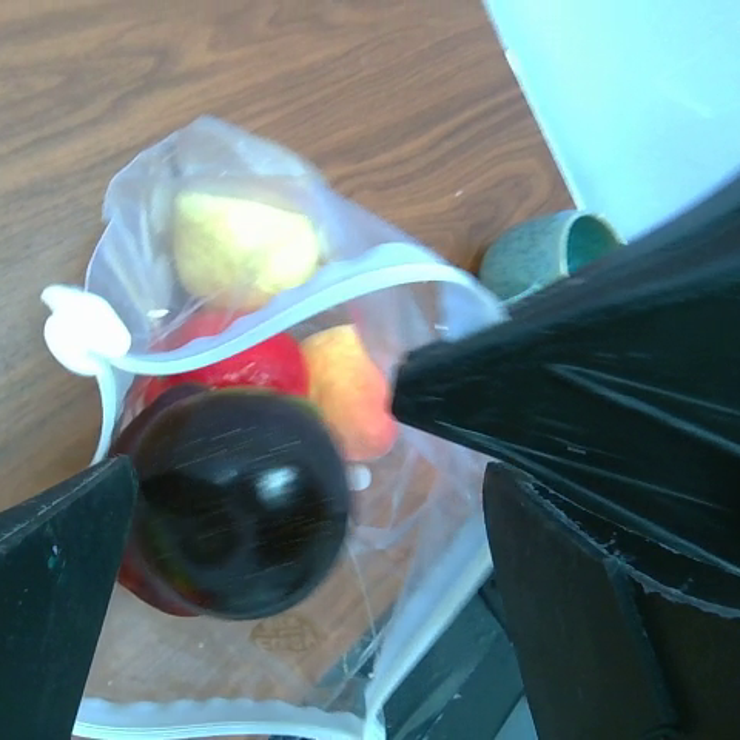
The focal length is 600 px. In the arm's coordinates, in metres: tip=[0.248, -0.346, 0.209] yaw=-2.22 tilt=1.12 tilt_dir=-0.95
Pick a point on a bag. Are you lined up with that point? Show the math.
Bag: at (363, 615)
Going straight down, the gripper lands at: (292, 474)
Gap right in the image ≈ 0.158 m
Gap up in the image ≈ -0.082 m
Image right, in the arm's axes = (cos(yaw), sin(yaw)) = (cos(-2.22), sin(-2.22)) = (-0.605, -0.797)
Image up, in the arm's axes = (-sin(yaw), cos(yaw)) = (0.797, -0.605)
Move = gap right * image right + gap up * image up = 0.158 * (-0.605, -0.797) + (-0.082) * (0.797, -0.605) = (-0.161, -0.076) m
Goal = tip + move = (0.248, -0.346) + (-0.161, -0.076) = (0.087, -0.422) m
Distance to move = sqrt((-0.161)^2 + (-0.076)^2) = 0.178 m
Lined up (within 0.02 m)? 0.178 >= 0.02, so no
